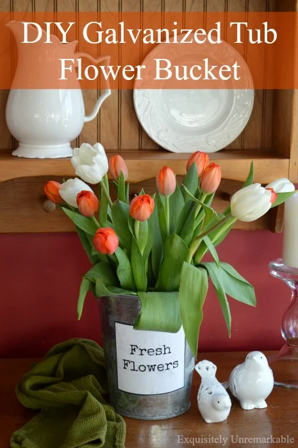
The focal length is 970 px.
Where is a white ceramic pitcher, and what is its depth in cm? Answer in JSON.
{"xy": [43, 105], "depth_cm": 177.4}
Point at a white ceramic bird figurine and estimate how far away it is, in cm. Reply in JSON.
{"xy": [211, 395], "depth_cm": 168.3}
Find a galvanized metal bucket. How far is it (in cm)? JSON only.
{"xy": [143, 363], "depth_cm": 167.5}
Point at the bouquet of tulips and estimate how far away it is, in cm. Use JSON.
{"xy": [159, 237], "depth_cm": 168.8}
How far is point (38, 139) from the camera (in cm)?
178.6
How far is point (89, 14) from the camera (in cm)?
189.9
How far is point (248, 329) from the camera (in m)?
2.068
